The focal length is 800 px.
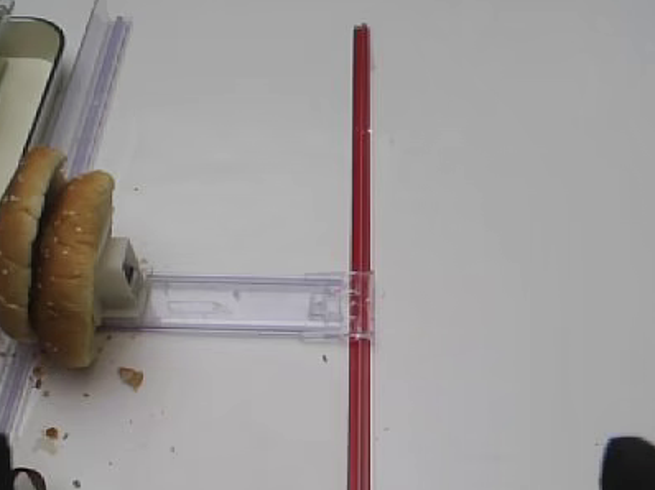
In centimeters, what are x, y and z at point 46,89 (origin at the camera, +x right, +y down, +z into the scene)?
(-16.3, -9.0, 46.9)

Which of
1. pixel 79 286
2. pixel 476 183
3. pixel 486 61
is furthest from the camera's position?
pixel 486 61

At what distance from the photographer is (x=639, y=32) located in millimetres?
523

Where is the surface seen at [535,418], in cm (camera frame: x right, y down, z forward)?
(9.3, 7.7, 35.8)

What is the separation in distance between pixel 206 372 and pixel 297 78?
0.689 feet

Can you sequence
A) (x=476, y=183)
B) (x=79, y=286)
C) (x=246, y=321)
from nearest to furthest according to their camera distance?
(x=79, y=286) < (x=246, y=321) < (x=476, y=183)

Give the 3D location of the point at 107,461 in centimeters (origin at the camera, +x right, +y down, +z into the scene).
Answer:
(-9.6, 9.5, 34.7)

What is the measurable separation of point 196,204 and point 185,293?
0.06m

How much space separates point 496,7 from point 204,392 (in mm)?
328

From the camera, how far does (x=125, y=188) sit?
44.6cm

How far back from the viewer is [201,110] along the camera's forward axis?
0.48 m

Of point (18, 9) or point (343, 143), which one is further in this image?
point (18, 9)

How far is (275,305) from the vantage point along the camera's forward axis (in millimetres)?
395

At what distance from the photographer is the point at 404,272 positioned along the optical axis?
40.7cm

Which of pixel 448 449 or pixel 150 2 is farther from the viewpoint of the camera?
pixel 150 2

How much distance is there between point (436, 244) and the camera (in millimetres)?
417

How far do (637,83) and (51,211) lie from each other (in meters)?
0.35

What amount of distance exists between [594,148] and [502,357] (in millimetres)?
152

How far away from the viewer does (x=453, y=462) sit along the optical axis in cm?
34.4

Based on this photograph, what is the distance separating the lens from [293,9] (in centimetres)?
54.3

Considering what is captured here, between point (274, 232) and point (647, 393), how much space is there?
0.20 meters

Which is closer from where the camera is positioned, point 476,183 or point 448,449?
point 448,449

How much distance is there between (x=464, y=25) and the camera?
0.53 metres
